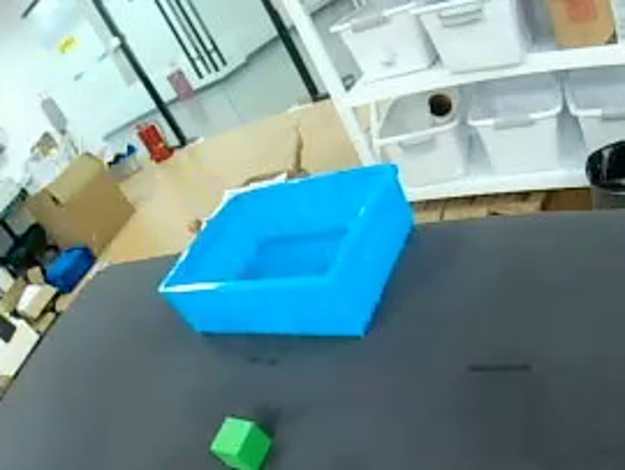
Operator: I'd like the distance from the camera to the box at pixel column 274, row 311. Tell me briefly.
Robot: 43.3cm from the camera.
Operator: I'd like the distance from the camera to the spot at column 204, row 299. Tell me briefly.
Robot: 47.0cm from the camera.
Operator: I'd like the distance from the camera to the green cube at pixel column 239, row 445. Tell me briefly.
Robot: 33.5cm from the camera.
Operator: I'd like the distance from the camera to the spot at column 38, row 311. Tell me briefly.
Robot: 299.6cm from the camera.
Operator: I'd like the distance from the camera to the spot at column 276, row 329. Tell me briefly.
Robot: 45.5cm from the camera.
Operator: I'd like the distance from the camera to the spot at column 591, row 63. Tell me briefly.
Robot: 114.3cm from the camera.
Operator: Along the optical axis, what's the offset from the spot at column 253, row 21 to the spot at column 153, row 179? Tell me briefly.
Robot: Looks like 57.0cm.
Operator: Tell me the distance from the viewpoint to the spot at column 452, row 232. Tell me briefly.
Robot: Maybe 46.2cm.
